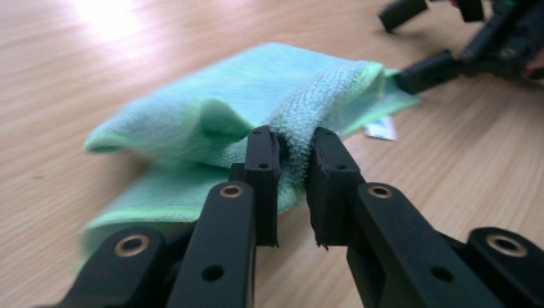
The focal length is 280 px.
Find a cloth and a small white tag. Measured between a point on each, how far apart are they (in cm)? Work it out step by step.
Cloth: pixel (257, 107), depth ~ 19.2 cm
Small white tag: pixel (381, 129), depth ~ 20.1 cm
Gap across the image ~ 9.0 cm
Depth gap = 20.1 - 19.2 = 0.9 cm
Distance = sqrt(gap across the image**2 + depth gap**2) = sqrt(9.0**2 + 0.9**2) = 9.0 cm
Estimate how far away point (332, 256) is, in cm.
14.8
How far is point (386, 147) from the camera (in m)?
0.193
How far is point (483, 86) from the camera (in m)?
0.245
